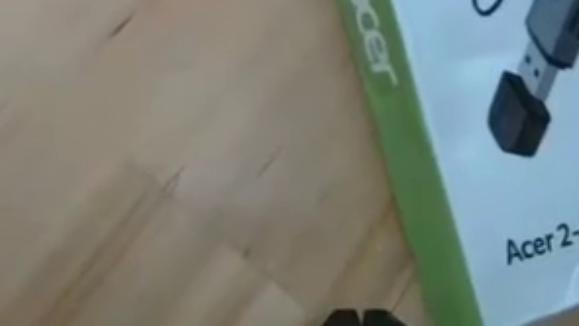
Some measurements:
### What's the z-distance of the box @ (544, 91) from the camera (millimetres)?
Close to 113 millimetres.

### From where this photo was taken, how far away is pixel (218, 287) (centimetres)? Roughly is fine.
About 10 centimetres from the camera.

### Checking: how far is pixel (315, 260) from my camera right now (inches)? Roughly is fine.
It's about 4 inches away.

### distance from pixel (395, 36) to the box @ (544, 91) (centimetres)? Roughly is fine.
Best guess: 3 centimetres.

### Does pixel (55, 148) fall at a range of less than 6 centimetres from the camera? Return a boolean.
false

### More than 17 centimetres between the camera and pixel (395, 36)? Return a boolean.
false

